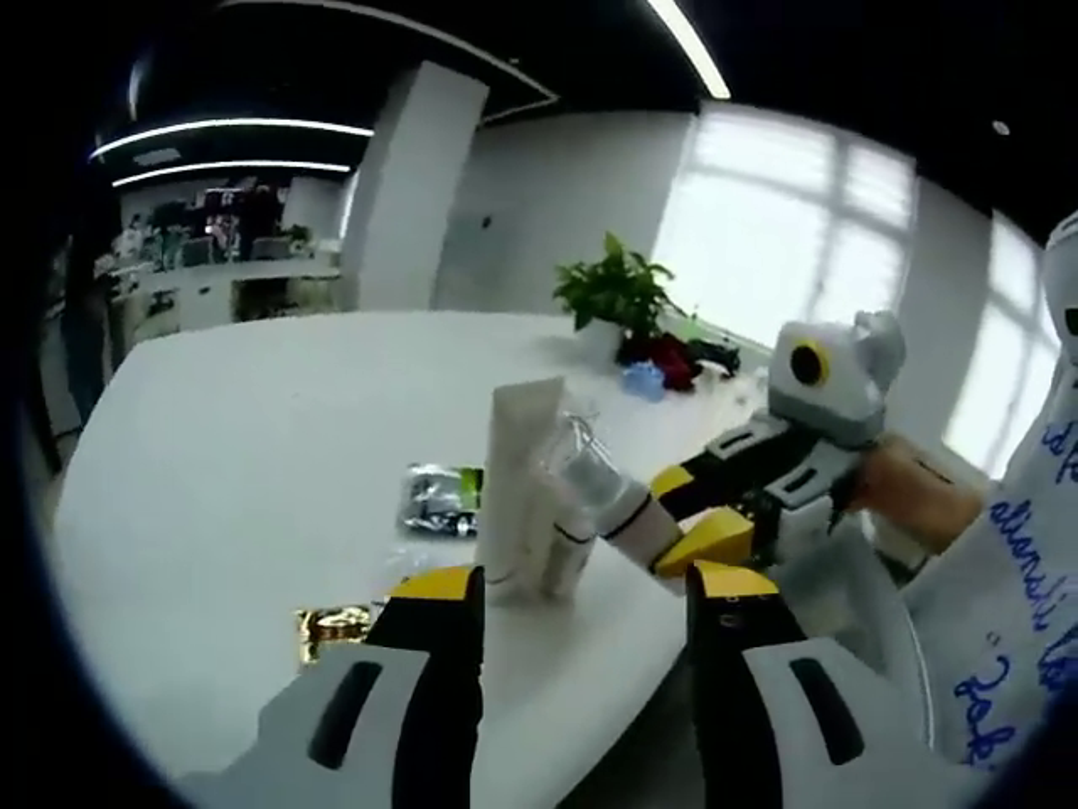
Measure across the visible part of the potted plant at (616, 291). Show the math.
Real span: about 27.6 cm
Edges: (599, 261), (645, 340)
Apparent span = sqrt((645 - 599)^2 + (340 - 261)^2) = 91 px
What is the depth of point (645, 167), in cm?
209.9
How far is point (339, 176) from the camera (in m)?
3.59
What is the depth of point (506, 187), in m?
2.68
